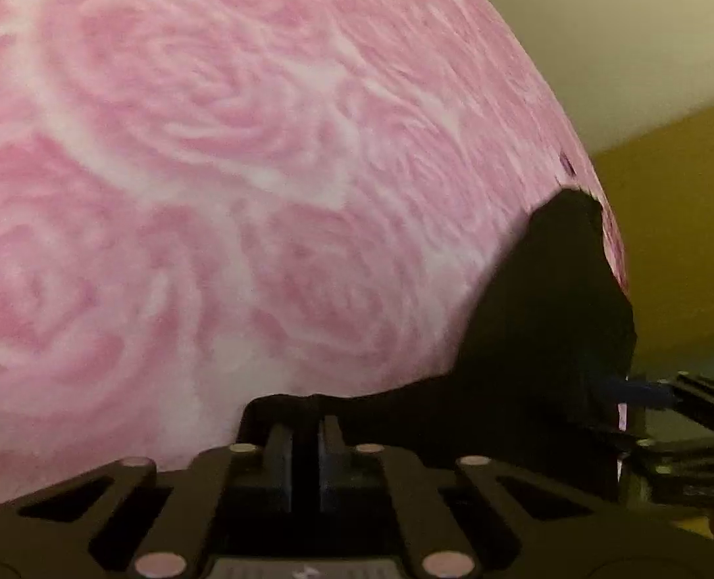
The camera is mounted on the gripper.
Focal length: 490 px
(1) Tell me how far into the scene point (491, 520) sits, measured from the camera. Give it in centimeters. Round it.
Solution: approx. 8cm
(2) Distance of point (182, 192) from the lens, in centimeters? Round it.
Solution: approx. 18cm
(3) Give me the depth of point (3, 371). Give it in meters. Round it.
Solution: approx. 0.11m
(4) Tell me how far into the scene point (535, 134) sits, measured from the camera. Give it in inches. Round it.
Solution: approx. 20in
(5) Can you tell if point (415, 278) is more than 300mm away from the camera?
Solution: nope
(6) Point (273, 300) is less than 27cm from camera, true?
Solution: yep
